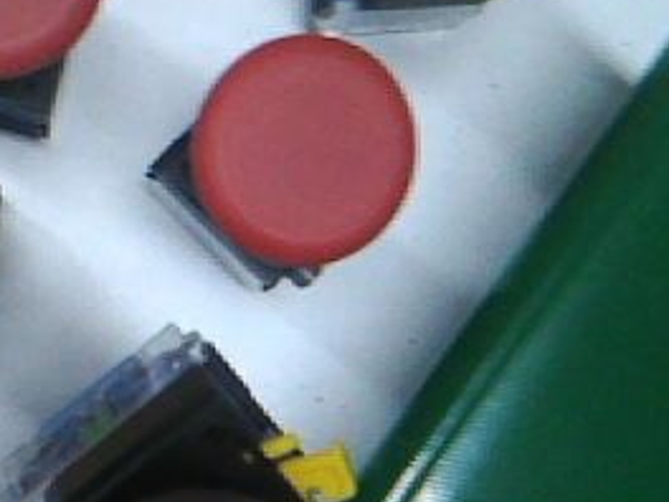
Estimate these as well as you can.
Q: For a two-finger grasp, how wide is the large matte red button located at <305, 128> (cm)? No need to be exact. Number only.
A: 4
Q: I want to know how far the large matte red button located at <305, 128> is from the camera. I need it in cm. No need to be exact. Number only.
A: 21
